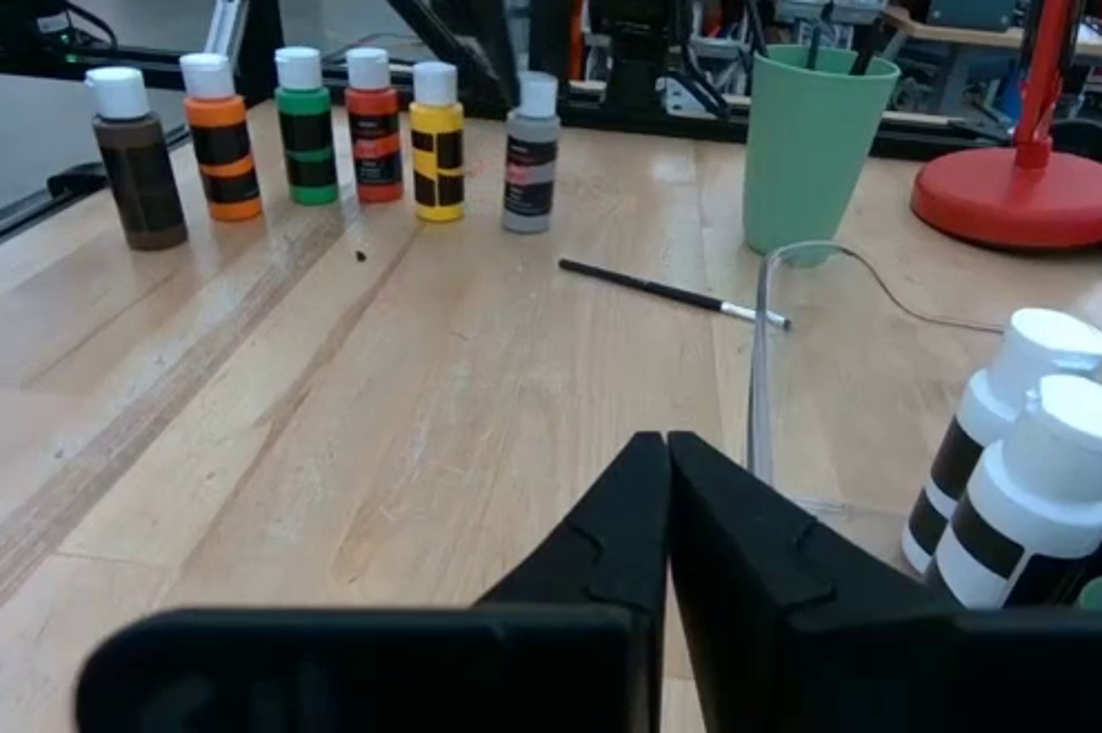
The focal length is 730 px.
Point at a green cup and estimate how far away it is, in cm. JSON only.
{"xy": [818, 107], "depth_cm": 41.8}
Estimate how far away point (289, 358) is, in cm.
35.2
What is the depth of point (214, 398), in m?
0.322
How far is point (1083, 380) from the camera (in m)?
0.192
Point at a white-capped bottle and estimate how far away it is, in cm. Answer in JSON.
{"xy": [1036, 514], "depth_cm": 18.6}
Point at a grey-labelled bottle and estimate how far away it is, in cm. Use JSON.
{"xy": [532, 125], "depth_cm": 44.0}
